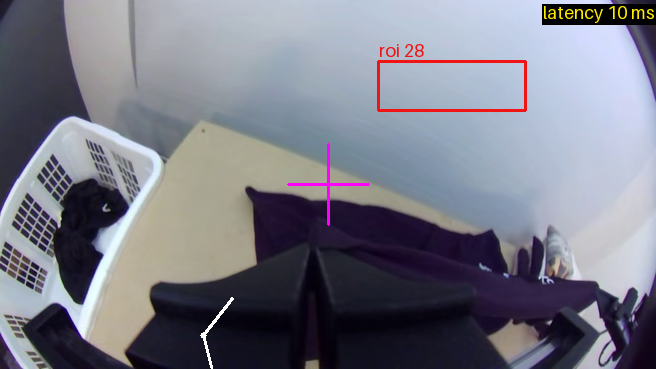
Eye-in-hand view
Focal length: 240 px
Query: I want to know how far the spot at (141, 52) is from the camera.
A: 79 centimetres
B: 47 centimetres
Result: B
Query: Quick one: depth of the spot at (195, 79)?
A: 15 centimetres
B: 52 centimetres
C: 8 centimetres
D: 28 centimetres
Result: B
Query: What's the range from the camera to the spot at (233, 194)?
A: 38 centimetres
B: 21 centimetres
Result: A
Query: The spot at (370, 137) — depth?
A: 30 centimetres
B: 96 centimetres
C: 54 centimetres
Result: C
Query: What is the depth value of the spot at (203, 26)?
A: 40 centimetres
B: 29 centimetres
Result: A
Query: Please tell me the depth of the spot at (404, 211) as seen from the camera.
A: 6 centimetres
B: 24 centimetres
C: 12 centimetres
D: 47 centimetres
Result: D
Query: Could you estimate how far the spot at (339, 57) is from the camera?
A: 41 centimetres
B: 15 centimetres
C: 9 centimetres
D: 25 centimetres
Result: A
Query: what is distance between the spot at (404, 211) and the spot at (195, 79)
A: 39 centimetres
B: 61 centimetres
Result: B
